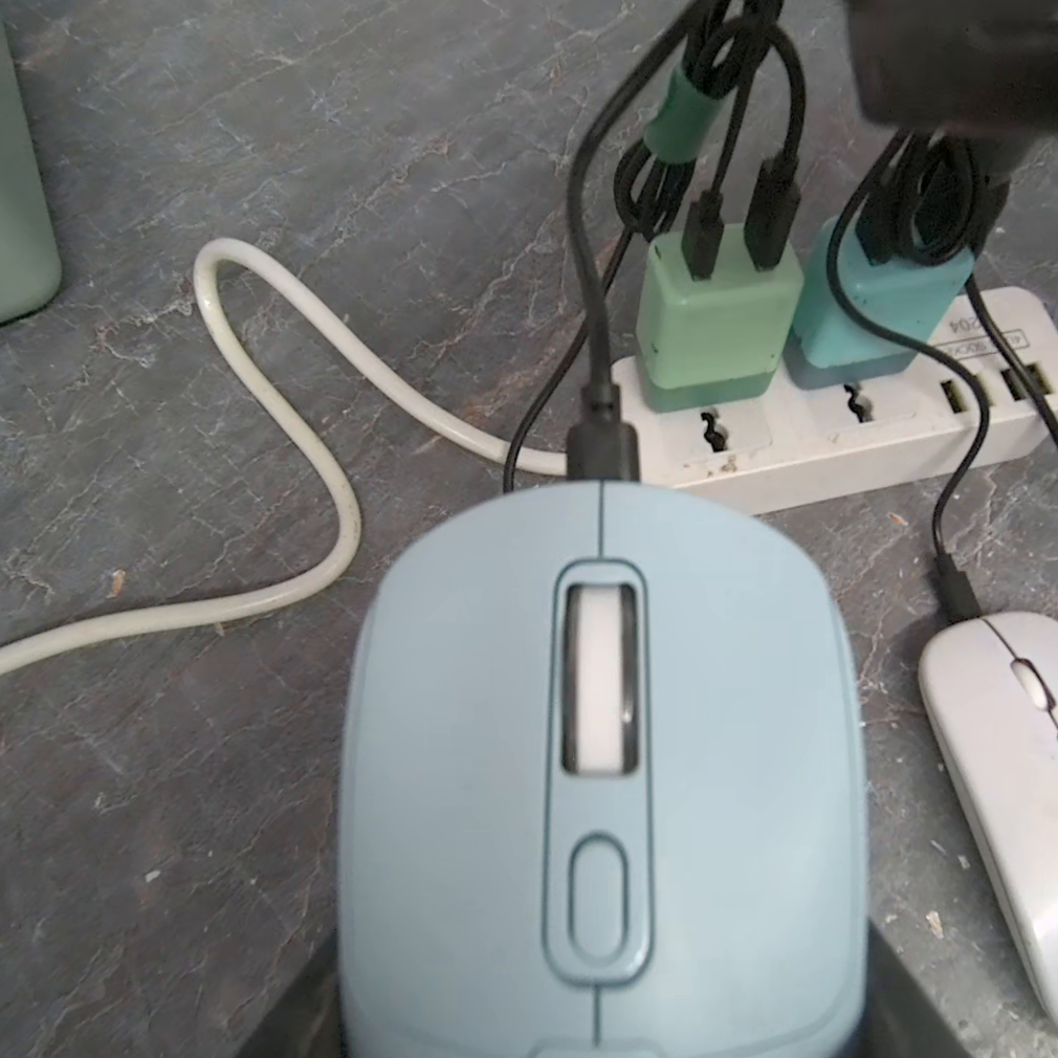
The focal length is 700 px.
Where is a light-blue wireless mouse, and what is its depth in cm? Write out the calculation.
Location: (603, 821)
Endpoints: (337, 842), (866, 842)
Size in pixels = 866 − 337 = 529 px
True size ≈ 5.5 cm
Distance = focal length × true size / size in pixels = 700 × 5.5 / 529 = 7.3 cm
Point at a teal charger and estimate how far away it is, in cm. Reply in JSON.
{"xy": [875, 298], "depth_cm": 19.7}
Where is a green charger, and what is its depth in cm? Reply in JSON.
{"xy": [717, 324], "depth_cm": 19.2}
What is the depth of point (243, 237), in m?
0.286
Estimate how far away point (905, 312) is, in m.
0.205
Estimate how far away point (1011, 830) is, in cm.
18.8
